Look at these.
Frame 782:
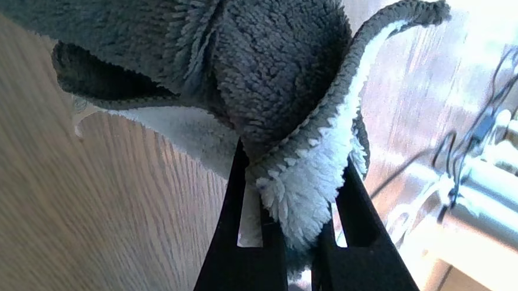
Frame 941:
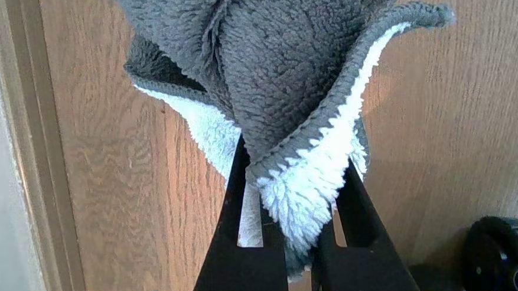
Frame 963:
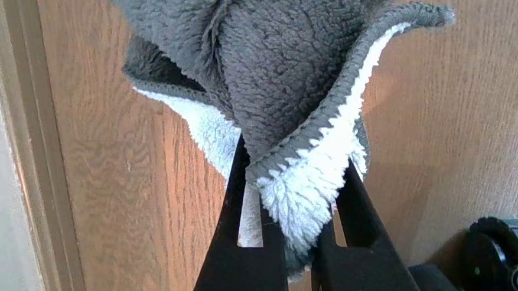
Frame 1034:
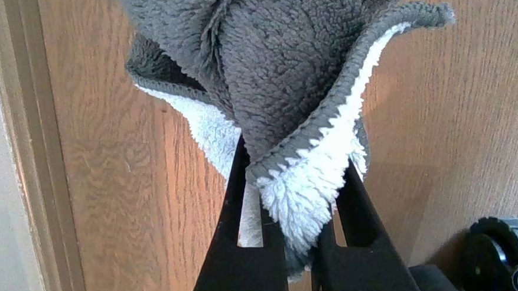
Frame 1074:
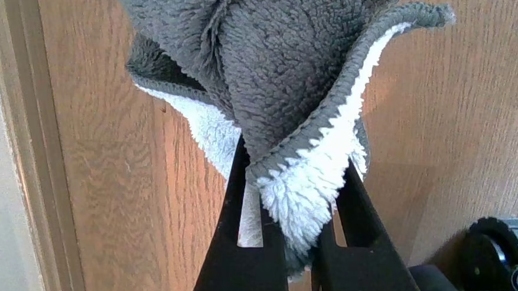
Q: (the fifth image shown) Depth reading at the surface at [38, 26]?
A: 16.8 inches
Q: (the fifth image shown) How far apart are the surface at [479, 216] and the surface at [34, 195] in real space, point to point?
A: 23.2 inches
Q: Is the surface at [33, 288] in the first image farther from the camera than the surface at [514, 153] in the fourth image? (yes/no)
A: No
